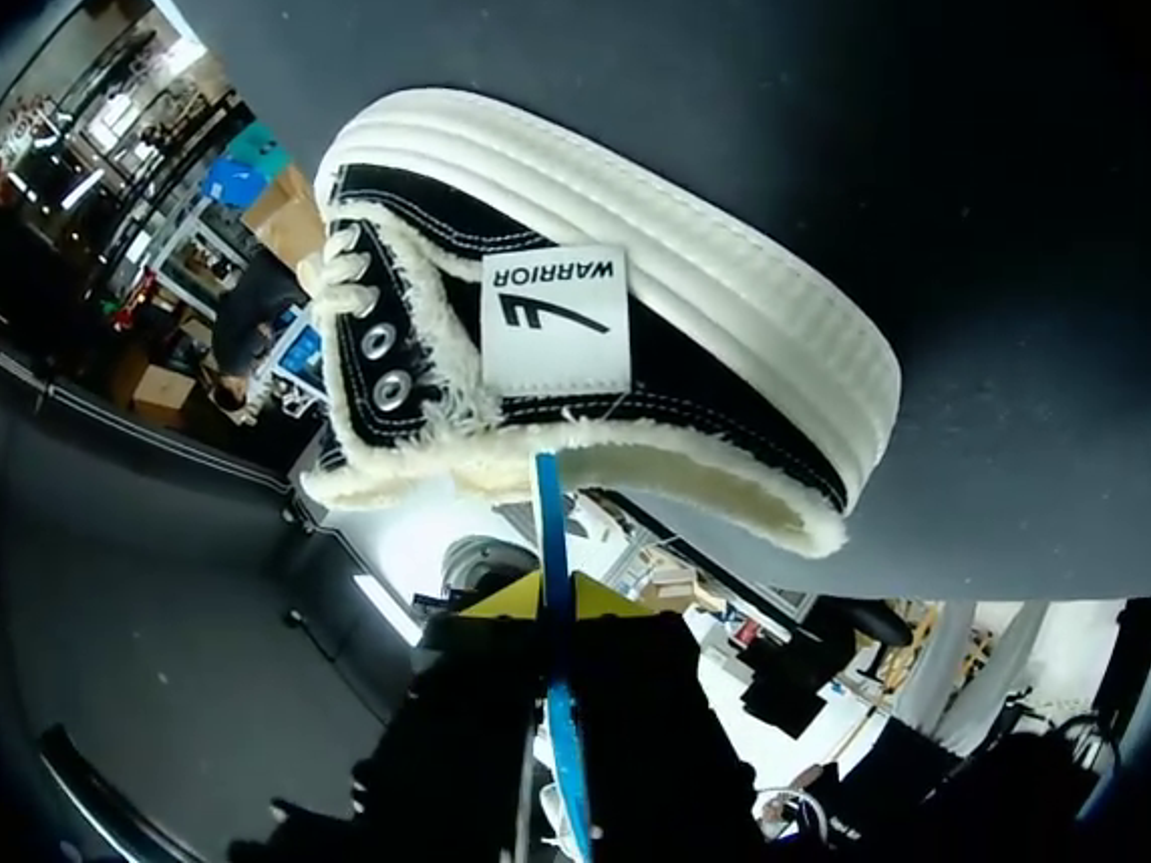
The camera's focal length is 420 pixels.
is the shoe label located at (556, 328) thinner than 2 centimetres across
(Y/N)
N
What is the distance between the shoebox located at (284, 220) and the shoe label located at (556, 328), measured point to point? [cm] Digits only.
83.2
